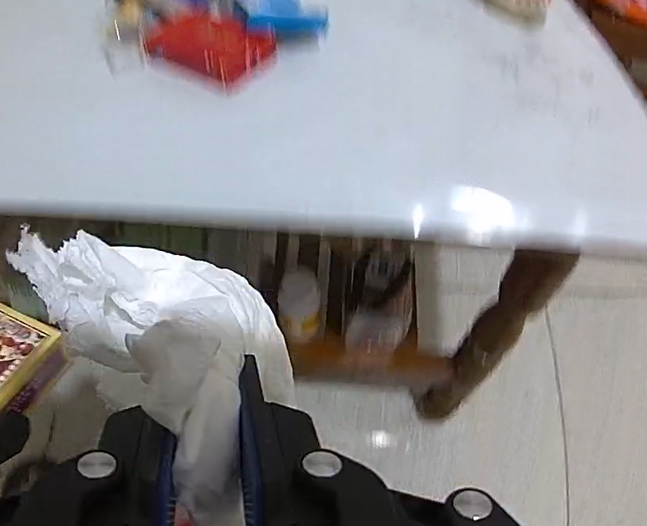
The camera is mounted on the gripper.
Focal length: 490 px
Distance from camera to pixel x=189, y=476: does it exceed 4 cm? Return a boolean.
true
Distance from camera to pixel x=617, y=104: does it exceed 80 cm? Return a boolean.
false
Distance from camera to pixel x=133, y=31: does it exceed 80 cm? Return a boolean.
false
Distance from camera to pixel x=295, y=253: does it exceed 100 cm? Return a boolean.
false
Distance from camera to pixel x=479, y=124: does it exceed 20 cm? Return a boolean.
true
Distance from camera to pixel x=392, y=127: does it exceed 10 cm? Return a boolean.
true
